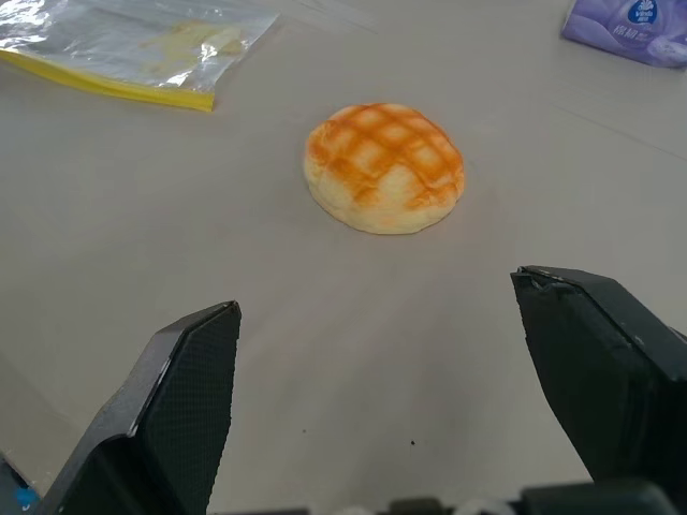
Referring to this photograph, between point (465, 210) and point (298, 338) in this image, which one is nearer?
point (298, 338)

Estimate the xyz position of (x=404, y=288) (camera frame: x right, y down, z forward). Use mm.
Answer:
(31, 15, 210)

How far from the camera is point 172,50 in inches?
13.04

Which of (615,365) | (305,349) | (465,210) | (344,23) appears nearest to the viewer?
(615,365)

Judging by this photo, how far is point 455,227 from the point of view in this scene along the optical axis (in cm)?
23.8

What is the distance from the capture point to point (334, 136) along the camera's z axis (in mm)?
250

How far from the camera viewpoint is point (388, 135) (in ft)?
0.799

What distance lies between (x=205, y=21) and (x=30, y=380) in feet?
1.055

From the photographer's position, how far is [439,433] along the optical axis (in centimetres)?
15.7

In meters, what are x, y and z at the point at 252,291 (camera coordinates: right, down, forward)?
(-0.042, 0.016, 0.203)

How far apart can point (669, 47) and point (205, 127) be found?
0.394 m

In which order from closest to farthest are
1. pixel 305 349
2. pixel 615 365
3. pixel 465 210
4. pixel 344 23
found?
pixel 615 365, pixel 305 349, pixel 465 210, pixel 344 23

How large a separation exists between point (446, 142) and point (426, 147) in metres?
0.021

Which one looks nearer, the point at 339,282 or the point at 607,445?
the point at 607,445

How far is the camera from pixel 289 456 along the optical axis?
15.5 centimetres

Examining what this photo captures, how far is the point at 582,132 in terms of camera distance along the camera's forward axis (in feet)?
1.015

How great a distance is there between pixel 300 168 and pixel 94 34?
0.224m

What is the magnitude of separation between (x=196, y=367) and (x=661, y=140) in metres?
0.368

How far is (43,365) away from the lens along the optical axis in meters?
0.173

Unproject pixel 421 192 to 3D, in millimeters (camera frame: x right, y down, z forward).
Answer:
(44, -36, 234)

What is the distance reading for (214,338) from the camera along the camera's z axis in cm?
8.8

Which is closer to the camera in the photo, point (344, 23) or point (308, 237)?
point (308, 237)

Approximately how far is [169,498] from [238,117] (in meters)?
0.263
